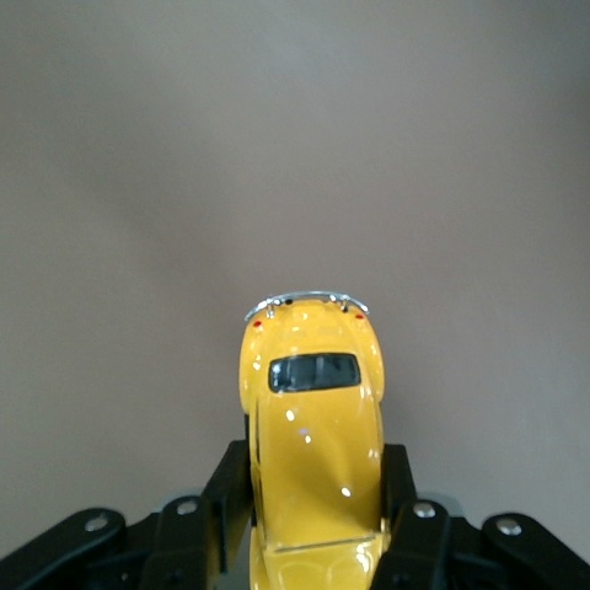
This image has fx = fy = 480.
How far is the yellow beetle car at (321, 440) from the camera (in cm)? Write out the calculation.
Physical size: about 4.0 cm
Edges: (249, 442), (382, 439)
Size in the image = sqrt((382 - 249)^2 + (442 - 439)^2) = 133 px
Distance = focal length * physical size / size in the image = 480 * 4.0 / 133 = 14.4 cm
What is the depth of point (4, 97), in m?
0.30
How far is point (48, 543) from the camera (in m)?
0.10
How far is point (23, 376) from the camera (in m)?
0.33
